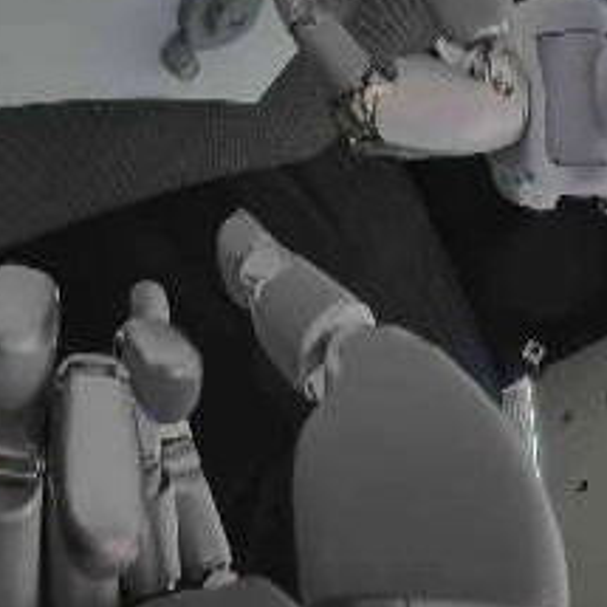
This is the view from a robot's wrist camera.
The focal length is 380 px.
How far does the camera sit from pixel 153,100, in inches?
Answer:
It's about 10.1 inches away.
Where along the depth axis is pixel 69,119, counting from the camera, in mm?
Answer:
Roughly 198 millimeters.
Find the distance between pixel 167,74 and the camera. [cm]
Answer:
I'd say 23.9 centimeters.
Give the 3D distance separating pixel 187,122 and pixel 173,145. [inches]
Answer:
About 1.0 inches.
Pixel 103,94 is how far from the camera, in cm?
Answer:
The depth is 20.2 centimeters.
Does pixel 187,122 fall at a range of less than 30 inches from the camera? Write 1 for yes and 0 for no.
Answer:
1
